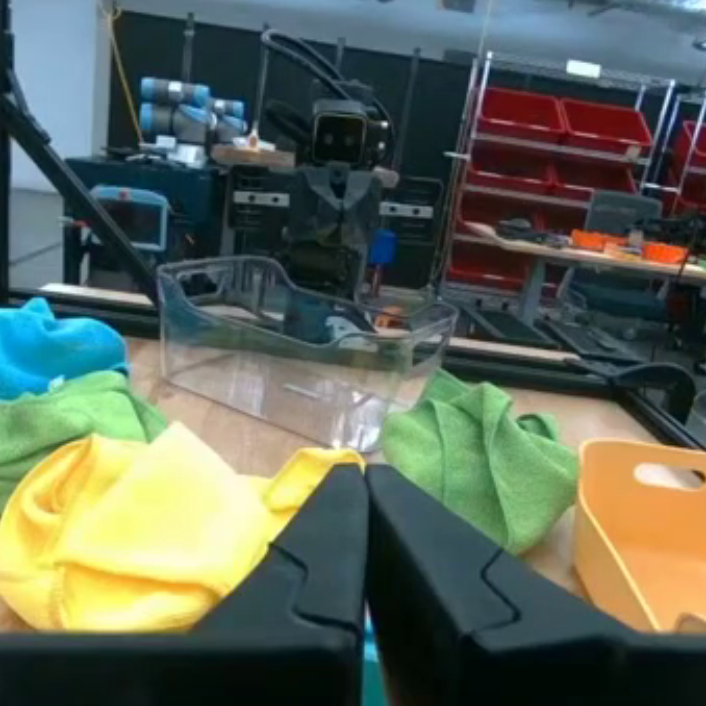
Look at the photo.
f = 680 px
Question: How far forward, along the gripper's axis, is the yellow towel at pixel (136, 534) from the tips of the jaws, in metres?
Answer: 0.196

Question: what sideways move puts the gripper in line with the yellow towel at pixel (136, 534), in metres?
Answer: left by 0.097

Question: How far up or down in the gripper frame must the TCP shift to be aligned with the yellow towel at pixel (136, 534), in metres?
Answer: down by 0.142

